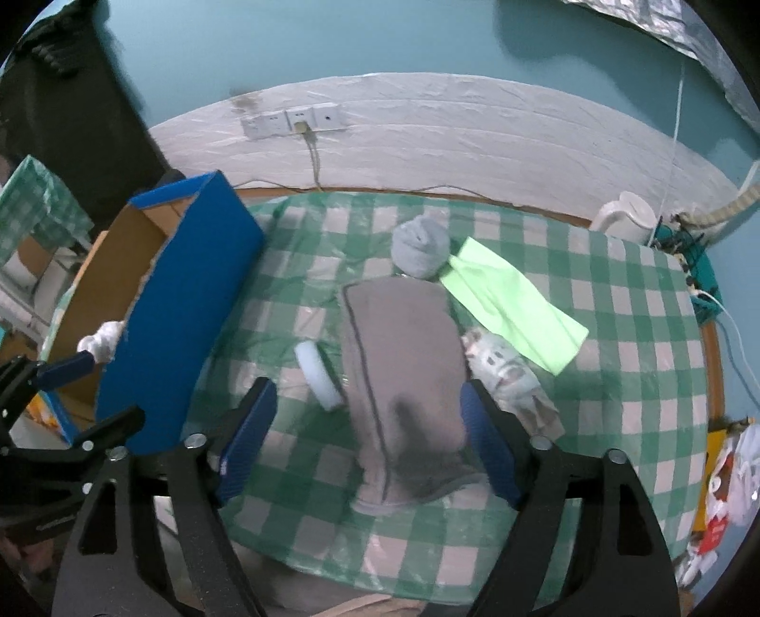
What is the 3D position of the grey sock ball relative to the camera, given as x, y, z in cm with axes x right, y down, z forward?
(4.9, -5.9, 26.4)
